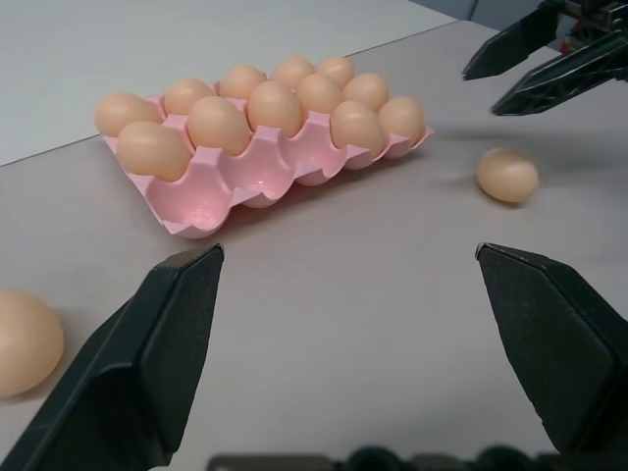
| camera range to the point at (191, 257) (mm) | 86 |
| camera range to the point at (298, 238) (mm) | 254 |
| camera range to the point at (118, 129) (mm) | 258 |
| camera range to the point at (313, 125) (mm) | 285 |
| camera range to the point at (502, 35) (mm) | 283 |
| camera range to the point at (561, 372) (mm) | 70 |
